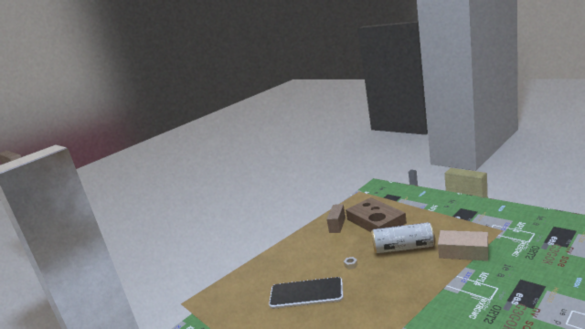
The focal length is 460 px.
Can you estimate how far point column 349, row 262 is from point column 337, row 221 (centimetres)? 14.0
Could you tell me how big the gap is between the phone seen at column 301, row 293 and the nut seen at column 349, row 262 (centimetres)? 3.7
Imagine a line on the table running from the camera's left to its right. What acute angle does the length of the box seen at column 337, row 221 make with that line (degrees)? 73
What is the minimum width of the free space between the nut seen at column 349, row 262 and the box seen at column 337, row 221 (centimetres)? 13.1
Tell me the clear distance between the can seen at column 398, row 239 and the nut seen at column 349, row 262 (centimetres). 4.6
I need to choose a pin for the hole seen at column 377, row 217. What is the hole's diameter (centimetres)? 4.3
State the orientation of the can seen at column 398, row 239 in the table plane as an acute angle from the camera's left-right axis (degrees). 4
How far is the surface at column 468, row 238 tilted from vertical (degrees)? 90
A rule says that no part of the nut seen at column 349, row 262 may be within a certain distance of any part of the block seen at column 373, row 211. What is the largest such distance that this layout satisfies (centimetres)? 11.0
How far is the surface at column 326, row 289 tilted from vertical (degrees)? 90
